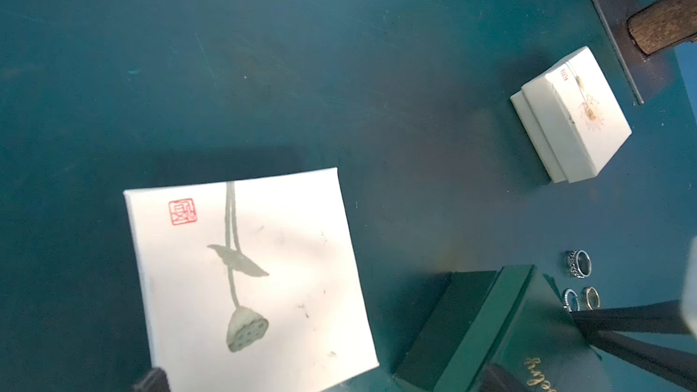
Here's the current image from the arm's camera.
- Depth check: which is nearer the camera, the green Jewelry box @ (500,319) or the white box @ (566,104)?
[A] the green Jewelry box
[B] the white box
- A
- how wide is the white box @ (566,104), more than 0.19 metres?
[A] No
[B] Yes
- A
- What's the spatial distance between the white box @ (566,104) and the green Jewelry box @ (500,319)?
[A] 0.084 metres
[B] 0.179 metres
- B
